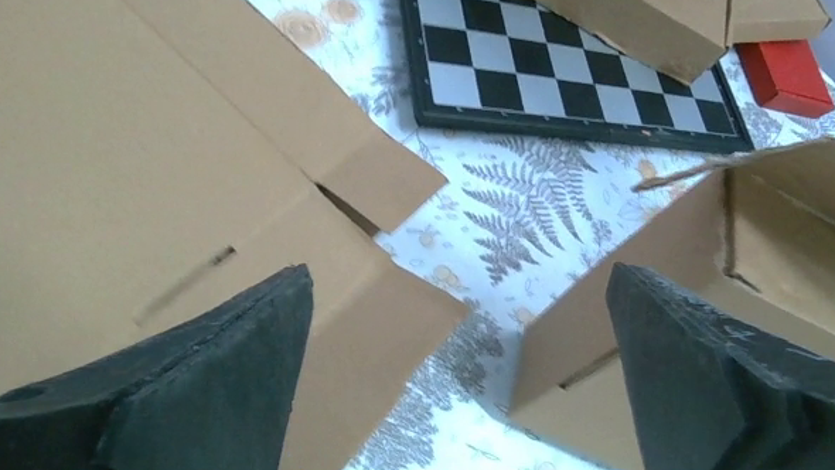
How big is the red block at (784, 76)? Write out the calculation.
Physical size ~ 8.0 cm
Edges: (772, 42), (799, 115)
Apparent size = sqrt((799 - 772)**2 + (115 - 42)**2) = 78 px
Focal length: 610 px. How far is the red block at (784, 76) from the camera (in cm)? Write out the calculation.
Distance from the camera = focal length * physical size / apparent size = 610 * 8.0 / 78 = 62.6 cm
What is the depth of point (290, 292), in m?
0.13
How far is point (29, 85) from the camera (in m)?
0.32
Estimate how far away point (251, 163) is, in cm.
35.2
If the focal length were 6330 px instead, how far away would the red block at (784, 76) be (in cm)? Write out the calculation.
Distance from the camera = focal length * physical size / apparent size = 6330 * 8.0 / 78 = 649.2 cm
